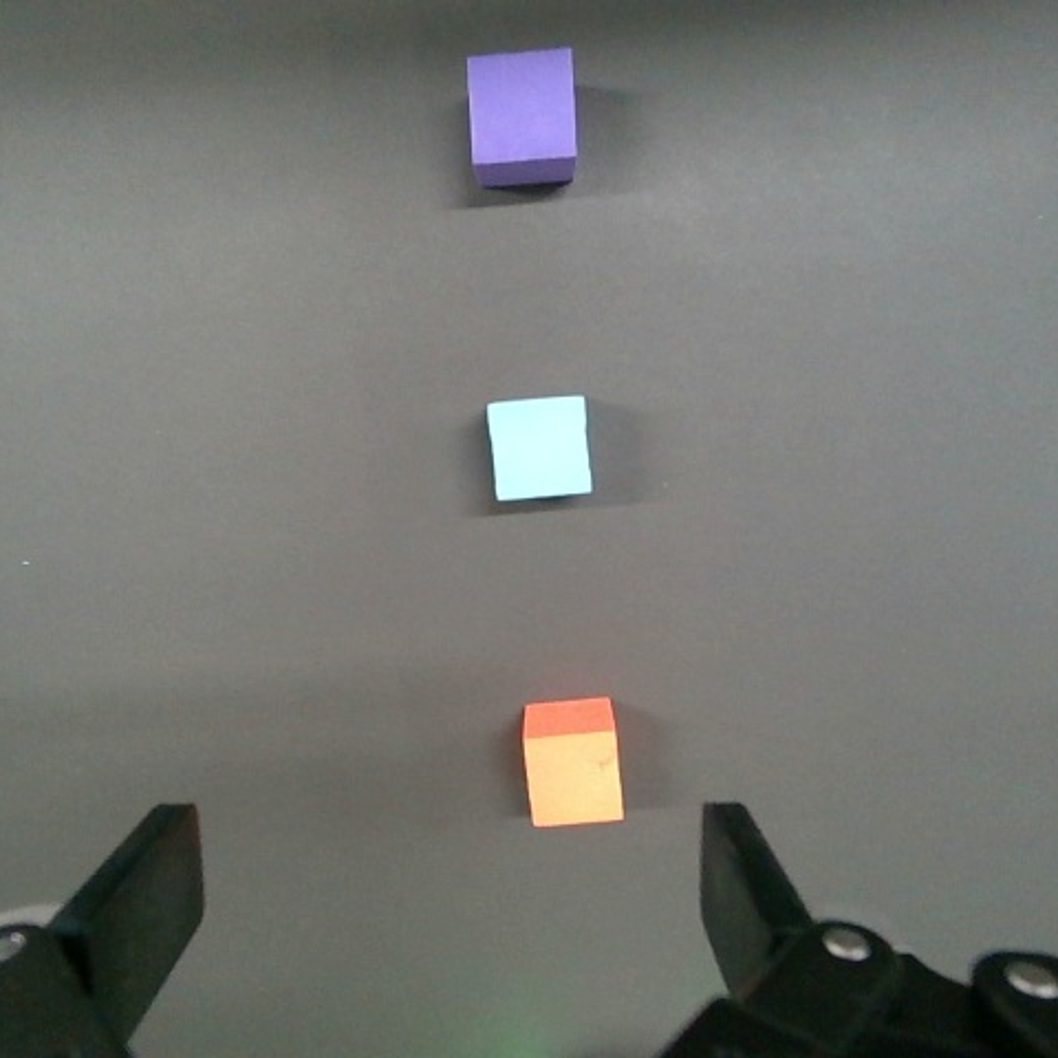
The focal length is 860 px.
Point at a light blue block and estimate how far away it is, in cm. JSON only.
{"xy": [536, 435], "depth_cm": 52.6}
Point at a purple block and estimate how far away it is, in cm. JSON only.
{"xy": [521, 89], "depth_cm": 49.3}
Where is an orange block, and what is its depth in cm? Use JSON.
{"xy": [569, 737], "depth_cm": 55.8}
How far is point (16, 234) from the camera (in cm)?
58.2
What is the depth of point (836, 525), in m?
0.579
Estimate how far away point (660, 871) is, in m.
0.629
